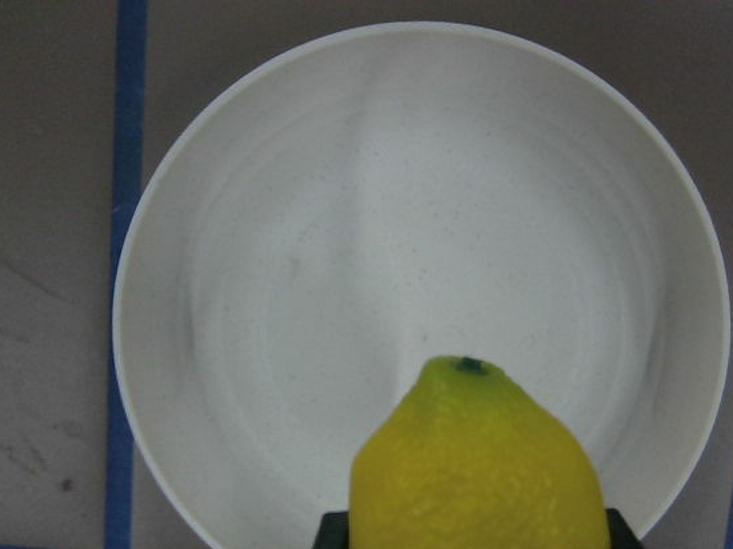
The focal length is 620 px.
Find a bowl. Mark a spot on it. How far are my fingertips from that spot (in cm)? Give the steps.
Where the fingertips would meet: pixel (469, 542), depth ≈ 16.0 cm
Bowl: pixel (411, 192), depth ≈ 21.5 cm
Forward = object depth − fingertip depth = 21.5 − 16.0 = 5.5 cm
Right of the fingertips ≈ -1.6 cm
Down from the fingertips ≈ -10.2 cm
Distance = √(forward² + right² + down²) = √(5.5² + (-1.6)² + (-10.2)²) = 11.7 cm
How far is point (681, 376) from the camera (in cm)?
21.2
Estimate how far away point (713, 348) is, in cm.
20.3
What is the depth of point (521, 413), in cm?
12.7
